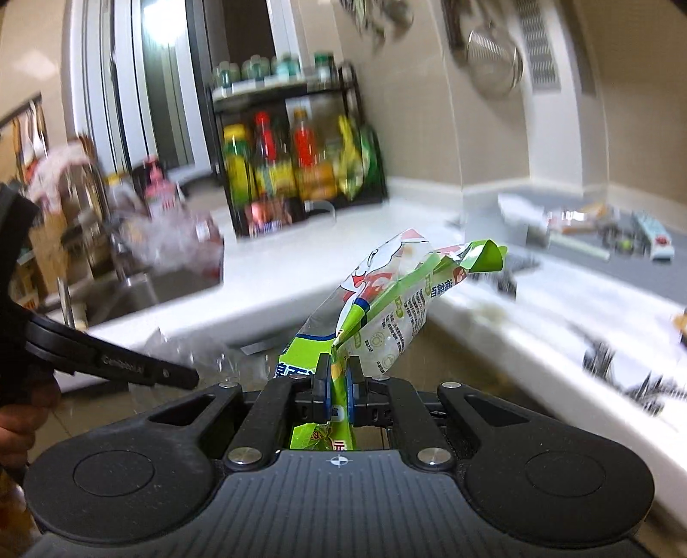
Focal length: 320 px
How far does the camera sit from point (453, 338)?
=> 37.9 cm
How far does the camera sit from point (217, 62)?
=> 80.0 cm
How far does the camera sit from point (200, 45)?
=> 75.3 cm
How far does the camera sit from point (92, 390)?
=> 35.2 cm
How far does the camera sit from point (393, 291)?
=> 14.7 cm
